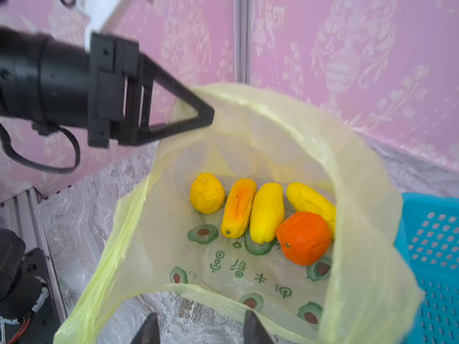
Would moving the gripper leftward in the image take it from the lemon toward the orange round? no
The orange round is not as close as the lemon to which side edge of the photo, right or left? left
